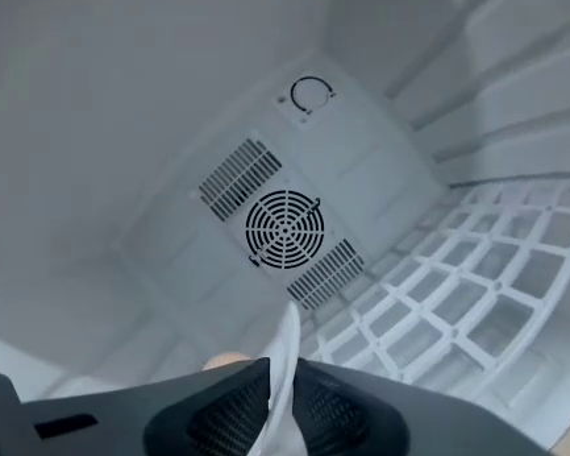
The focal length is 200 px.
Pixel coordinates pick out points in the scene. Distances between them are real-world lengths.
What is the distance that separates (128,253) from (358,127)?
0.305 metres

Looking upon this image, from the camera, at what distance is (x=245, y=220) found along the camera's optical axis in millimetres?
209

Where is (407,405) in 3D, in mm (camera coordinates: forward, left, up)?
(45, -43, -58)

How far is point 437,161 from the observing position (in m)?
0.183

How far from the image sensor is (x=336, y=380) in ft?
0.216

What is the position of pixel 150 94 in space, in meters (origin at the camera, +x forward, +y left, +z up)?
(0.117, 0.093, 0.099)

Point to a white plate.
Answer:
(283,340)

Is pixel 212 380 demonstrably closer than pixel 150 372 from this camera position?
Yes

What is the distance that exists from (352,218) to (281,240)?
80mm

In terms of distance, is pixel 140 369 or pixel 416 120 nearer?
pixel 140 369

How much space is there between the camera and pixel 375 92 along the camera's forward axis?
0.189 m

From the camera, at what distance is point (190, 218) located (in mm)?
210

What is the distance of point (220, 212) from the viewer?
21.0 centimetres

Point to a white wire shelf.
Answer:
(481, 277)

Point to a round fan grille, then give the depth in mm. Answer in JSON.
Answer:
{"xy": [283, 228], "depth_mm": 207}

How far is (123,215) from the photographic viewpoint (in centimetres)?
19.0

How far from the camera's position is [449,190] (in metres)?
0.190

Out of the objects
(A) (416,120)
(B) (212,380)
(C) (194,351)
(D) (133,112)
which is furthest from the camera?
(C) (194,351)

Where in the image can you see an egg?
[220, 363]

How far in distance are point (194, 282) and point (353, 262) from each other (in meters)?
0.184

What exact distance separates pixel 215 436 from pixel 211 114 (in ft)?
0.797
